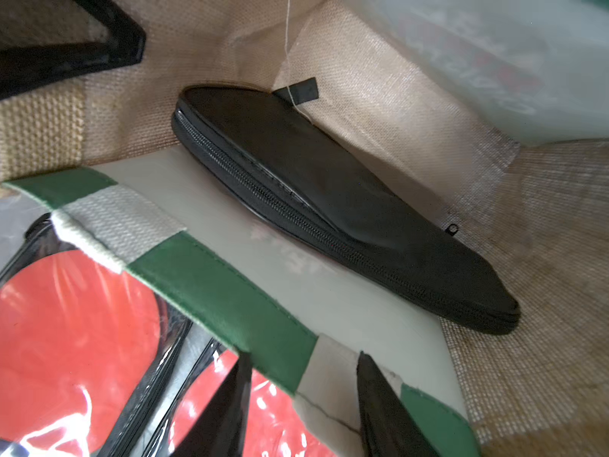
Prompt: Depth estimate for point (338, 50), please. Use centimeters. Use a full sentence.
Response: Point (338, 50) has a depth from the camera of 25.4 centimeters.

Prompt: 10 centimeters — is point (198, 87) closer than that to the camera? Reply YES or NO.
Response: NO

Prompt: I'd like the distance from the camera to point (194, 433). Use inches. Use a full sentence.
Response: The range from the camera to point (194, 433) is 2.4 inches.

